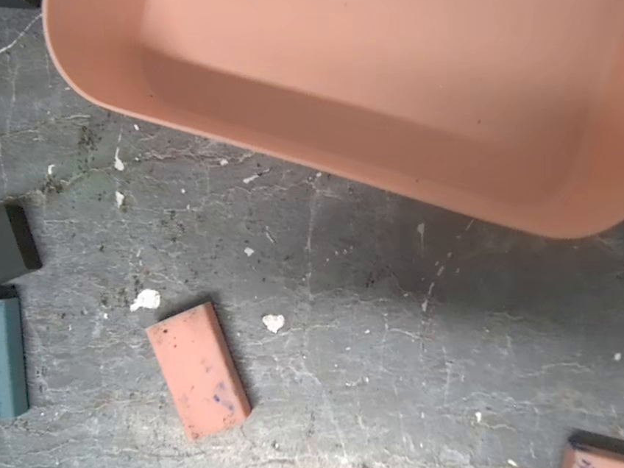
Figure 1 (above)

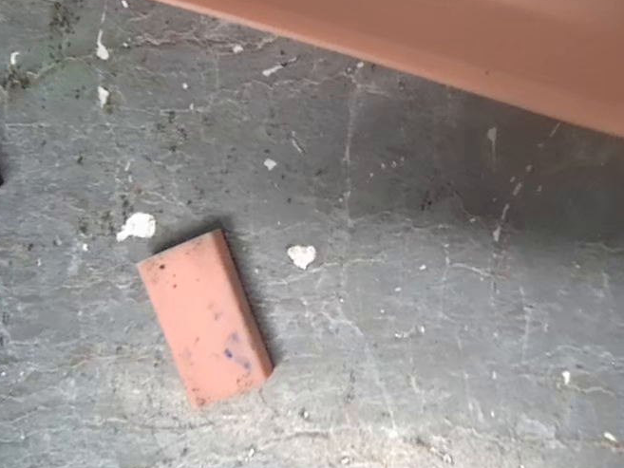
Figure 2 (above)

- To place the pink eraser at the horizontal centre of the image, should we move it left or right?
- right
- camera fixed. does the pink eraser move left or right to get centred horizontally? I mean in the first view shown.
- right
